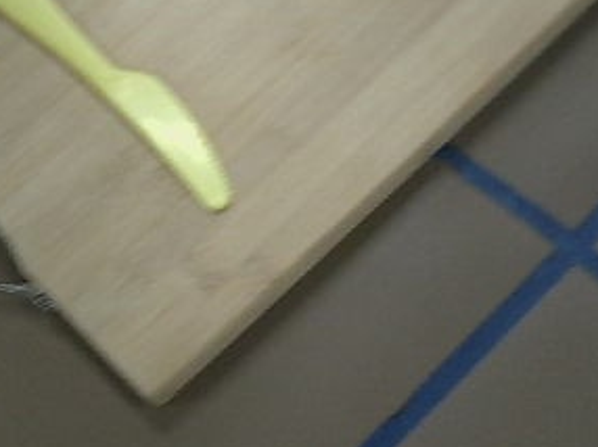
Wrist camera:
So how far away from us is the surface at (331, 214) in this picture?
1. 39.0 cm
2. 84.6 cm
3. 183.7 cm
1. 39.0 cm
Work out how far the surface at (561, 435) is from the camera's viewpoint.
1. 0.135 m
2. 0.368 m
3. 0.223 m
2. 0.368 m
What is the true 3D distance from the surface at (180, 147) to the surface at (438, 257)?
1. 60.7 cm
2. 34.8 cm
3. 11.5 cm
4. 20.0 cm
3. 11.5 cm
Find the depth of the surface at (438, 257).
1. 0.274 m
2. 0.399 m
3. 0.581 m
2. 0.399 m
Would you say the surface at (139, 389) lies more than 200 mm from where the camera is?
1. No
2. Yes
2. Yes
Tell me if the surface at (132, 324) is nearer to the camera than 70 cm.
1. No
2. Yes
2. Yes
